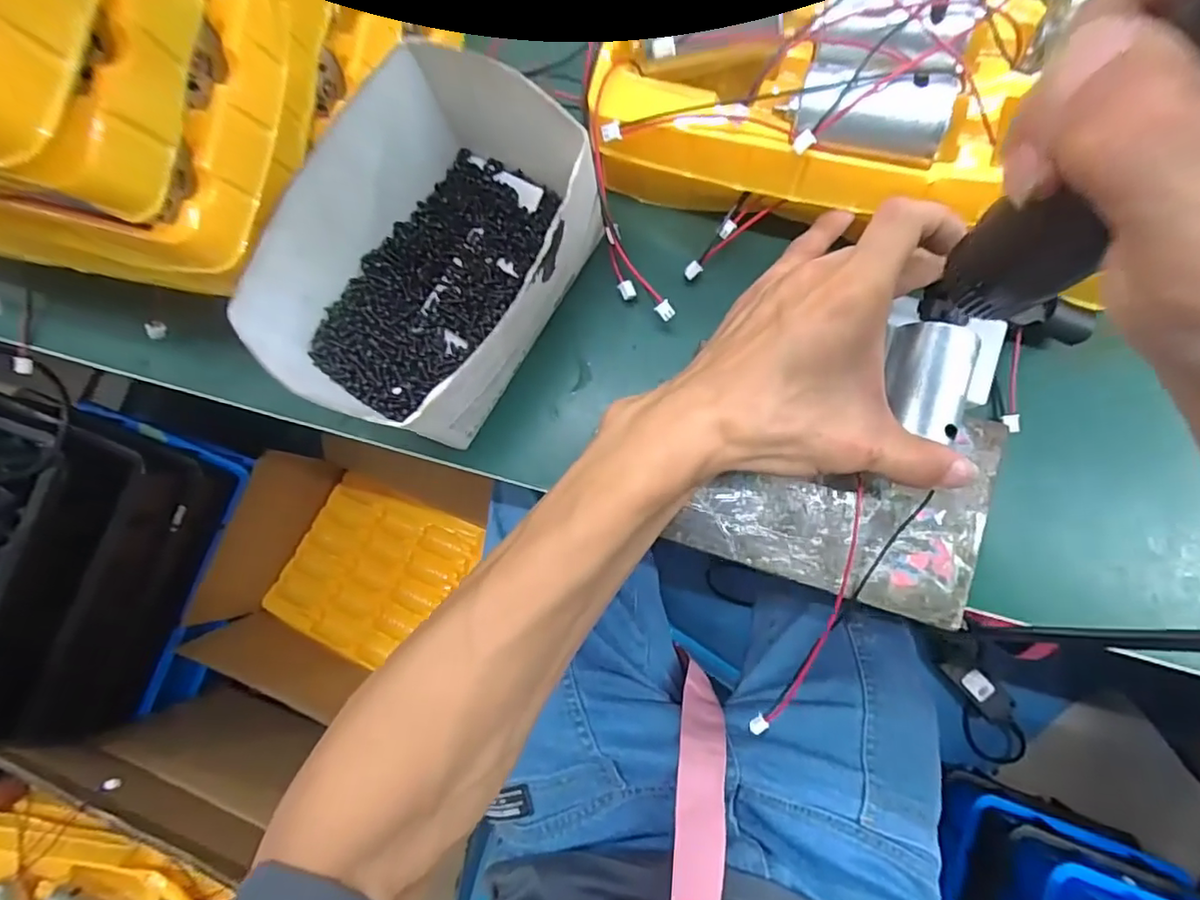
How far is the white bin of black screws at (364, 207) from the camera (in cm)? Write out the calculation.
Endpoints: (527, 77), (320, 406)
Real size ≈ 17.9 cm
Size in pixels = √((527 - 320)² + (406 - 77)²) = 389 px
Focal length ≈ 590 px
Distance from the camera = focal length · real size / size in pixels = 590 · 17.9 / 389 = 27.1 cm
